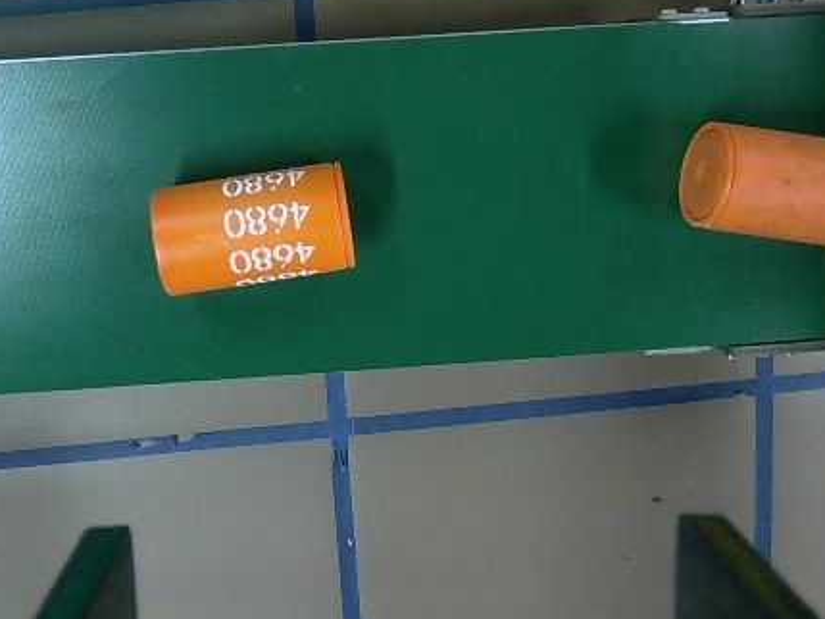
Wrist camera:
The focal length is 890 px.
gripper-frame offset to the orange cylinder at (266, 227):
left: 1.6 in, up: 1.2 in, forward: 8.3 in
